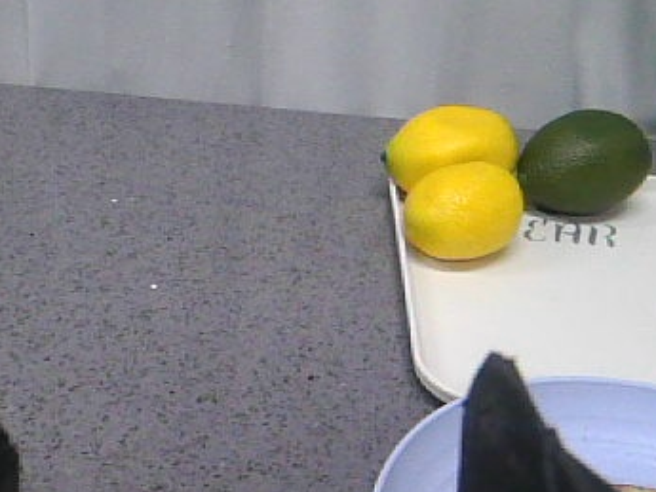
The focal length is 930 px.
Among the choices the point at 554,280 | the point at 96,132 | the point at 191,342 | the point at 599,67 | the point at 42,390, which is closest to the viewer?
the point at 42,390

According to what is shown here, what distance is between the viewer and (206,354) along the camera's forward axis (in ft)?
1.513

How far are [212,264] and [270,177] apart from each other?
126 mm

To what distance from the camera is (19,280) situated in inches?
19.71

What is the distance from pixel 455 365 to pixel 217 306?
0.129 meters

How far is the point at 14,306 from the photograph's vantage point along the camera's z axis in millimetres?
479

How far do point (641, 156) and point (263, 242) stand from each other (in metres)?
0.243

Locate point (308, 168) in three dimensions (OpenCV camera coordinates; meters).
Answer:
(-0.014, -0.055, 0.661)

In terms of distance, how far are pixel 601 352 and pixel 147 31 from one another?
42.5 centimetres

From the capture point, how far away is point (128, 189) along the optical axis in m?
0.606

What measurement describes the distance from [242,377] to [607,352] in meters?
0.193

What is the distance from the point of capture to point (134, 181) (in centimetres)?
61.7

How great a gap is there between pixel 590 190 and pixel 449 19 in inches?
7.93

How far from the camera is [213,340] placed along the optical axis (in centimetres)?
47.1

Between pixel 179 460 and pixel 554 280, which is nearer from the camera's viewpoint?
pixel 179 460

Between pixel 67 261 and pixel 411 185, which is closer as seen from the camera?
pixel 67 261

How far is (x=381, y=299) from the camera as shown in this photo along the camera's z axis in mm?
521

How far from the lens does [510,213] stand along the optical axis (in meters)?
0.545

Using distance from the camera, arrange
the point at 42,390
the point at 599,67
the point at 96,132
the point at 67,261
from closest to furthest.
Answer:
the point at 42,390 → the point at 67,261 → the point at 96,132 → the point at 599,67

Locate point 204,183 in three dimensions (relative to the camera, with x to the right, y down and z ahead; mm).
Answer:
(-83, -42, 625)

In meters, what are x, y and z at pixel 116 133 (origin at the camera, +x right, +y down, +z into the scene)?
(-0.156, -0.083, 0.682)

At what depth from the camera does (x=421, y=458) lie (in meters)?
0.378

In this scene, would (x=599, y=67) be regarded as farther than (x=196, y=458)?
Yes
